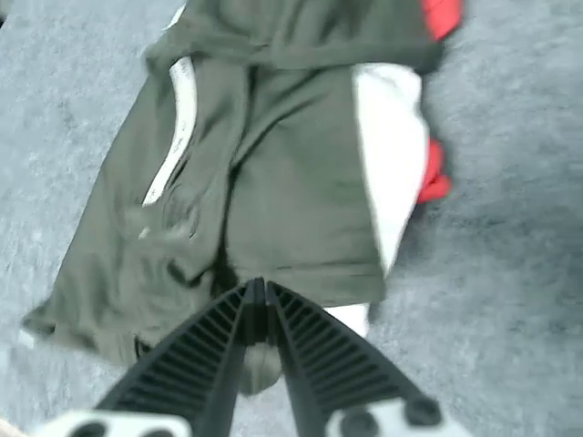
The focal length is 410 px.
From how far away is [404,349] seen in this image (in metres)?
0.20

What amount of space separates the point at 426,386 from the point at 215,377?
150mm

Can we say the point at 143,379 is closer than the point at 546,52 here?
Yes

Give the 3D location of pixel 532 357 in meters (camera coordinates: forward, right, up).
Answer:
(0.196, 0.117, -0.067)

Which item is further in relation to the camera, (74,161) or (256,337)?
(74,161)

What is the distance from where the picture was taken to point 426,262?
0.20 metres

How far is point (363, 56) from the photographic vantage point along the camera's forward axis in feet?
0.65

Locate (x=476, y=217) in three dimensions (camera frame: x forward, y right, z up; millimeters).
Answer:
(203, 94, -1)

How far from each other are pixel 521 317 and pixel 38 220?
0.966ft

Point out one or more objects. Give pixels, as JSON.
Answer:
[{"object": "dark green shirt", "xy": [273, 182]}]

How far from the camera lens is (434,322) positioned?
0.666 ft

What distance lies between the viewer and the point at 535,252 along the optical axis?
0.653 ft

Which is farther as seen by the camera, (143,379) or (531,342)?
(531,342)

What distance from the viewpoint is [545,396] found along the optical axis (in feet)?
0.64

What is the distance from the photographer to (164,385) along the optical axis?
3.38 inches

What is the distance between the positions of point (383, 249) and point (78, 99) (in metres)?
0.22

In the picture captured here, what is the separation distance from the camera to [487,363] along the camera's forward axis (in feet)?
0.65
